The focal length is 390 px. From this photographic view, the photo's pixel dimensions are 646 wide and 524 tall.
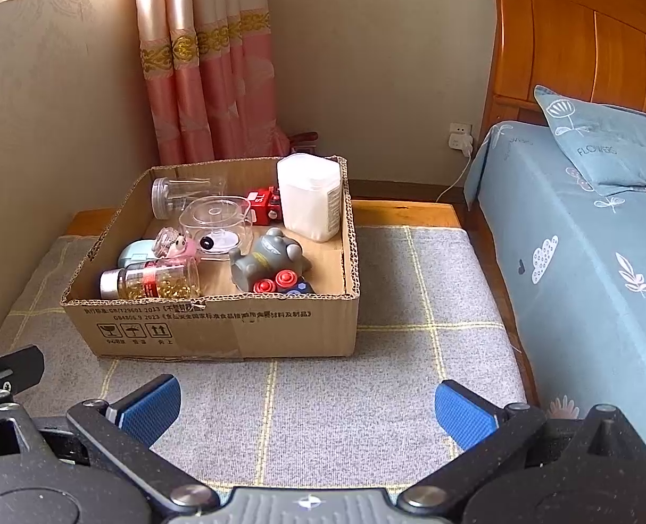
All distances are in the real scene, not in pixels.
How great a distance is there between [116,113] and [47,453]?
2.392 ft

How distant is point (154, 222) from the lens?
0.468 m

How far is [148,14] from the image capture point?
21.62 inches

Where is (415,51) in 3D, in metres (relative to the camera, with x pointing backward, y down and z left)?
(-1.188, -0.717, -0.316)

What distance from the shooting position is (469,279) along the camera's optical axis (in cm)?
41.4

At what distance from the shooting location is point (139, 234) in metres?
0.437

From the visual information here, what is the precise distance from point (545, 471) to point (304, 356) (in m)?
0.284

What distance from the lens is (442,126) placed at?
4.461 ft

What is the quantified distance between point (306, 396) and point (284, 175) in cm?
22.7

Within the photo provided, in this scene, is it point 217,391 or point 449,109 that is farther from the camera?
point 449,109

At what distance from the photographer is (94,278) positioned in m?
0.333

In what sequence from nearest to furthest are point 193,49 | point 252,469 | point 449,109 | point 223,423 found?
point 252,469, point 223,423, point 193,49, point 449,109

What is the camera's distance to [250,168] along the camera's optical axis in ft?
1.564

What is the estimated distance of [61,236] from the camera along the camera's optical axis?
48.4 cm

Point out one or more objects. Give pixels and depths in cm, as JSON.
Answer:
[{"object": "bed", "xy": [615, 254], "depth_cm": 62.7}, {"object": "capsule bottle", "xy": [152, 282], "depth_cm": 33.1}, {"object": "cardboard box", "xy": [226, 329], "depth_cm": 30.3}, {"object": "red toy", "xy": [266, 206], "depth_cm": 44.5}, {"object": "white container", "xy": [309, 196], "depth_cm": 40.6}, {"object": "grey mat", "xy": [429, 297], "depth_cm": 39.5}]

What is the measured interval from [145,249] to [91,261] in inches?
2.54

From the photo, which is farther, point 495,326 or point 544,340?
point 544,340

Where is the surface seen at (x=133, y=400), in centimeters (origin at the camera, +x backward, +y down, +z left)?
(-9.5, 3.7, 5.2)
